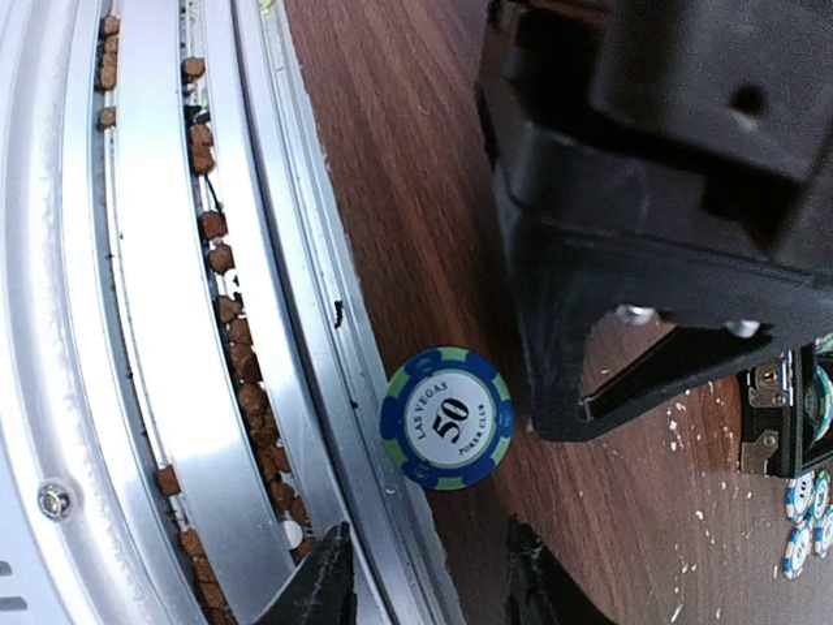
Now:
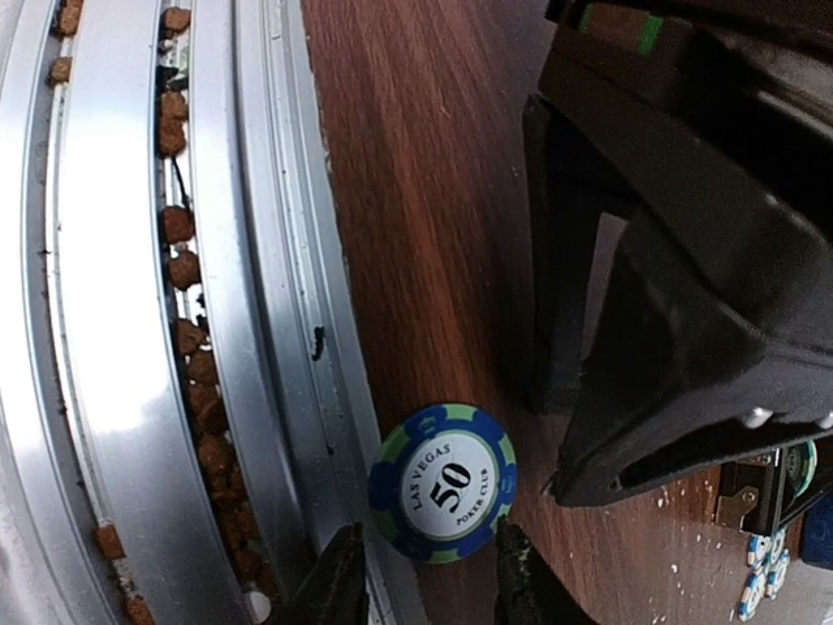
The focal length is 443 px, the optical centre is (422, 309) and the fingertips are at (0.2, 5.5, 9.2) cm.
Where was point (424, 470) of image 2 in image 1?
[425, 404]
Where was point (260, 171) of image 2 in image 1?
[277, 178]
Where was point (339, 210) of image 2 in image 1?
[338, 199]
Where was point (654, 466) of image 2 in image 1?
[618, 396]
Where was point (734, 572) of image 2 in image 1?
[772, 525]
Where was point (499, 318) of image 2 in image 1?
[484, 274]
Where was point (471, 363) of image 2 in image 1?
[462, 314]
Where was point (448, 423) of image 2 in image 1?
[443, 364]
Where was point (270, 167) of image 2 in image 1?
[285, 175]
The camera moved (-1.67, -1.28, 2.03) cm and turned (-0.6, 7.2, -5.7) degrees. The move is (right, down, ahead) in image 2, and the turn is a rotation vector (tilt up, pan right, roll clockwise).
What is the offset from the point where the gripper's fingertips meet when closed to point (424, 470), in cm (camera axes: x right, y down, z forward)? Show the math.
Same point in image 1: (425, 404)
Lens distortion: too large to triangulate
Estimated depth ≈ 9.6 cm
Right of the camera ≈ 0.0 cm
Down from the camera ≈ 3.7 cm
From the fingertips = (right, down, depth) − fingertips = (0.0, 3.7, 9.6) − (0.2, 5.5, 9.2) = (-0.2, -1.8, 0.4) cm
Would closing now pinch that exact spot? maybe
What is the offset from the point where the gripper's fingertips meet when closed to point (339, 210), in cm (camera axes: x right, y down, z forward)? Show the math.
Same point in image 1: (338, 199)
Lens distortion: small
Without the rotation = (338, 199) rotated by (0.6, -7.2, 5.7) degrees = (291, 180)
Disparity in x = 291 − 339 = -48 px
Pixels from centre = 291 − 422 = -131 px
Depth = (focal length × move right − pixels from centre × move ahead) / disparity = (443 × (-1.67) − (-131) × 2.03) / (-48) = (-739.81 − (-265.93)) / (-48) = -473.88 / (-48) = 9.9 cm
Right of the camera = (x − centre x) × depth / focal length = (339 − 422) × 9.9 / 443 = -1.9 cm
Down from the camera = (y − centre y) × depth / focal length = (210 − 309) × 9.9 / 443 = -2.2 cm
From the fingertips = (right, down, depth) − fingertips = (-1.9, -2.2, 9.9) − (0.2, 5.5, 9.2) = (-2.1, -7.7, 0.7) cm
Would closing now pinch that exact spot? no
